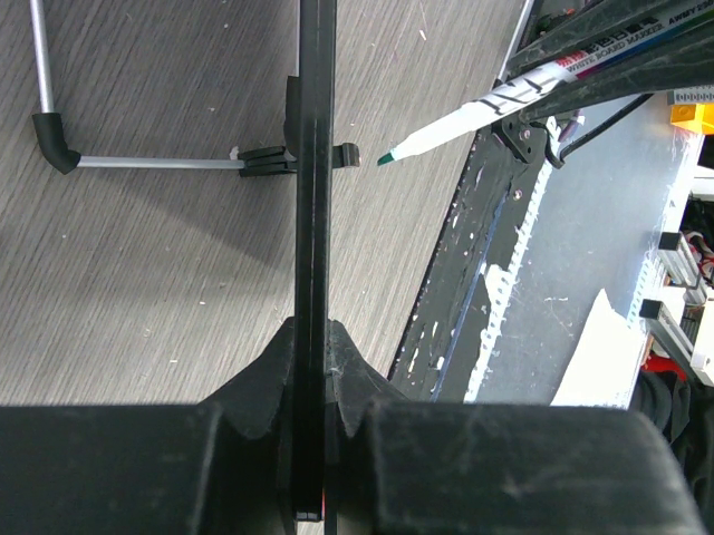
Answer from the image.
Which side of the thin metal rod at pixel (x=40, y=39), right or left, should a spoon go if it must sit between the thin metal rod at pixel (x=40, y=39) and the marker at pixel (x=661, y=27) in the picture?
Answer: right
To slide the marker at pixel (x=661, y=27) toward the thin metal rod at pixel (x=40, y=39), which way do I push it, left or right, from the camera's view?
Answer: left
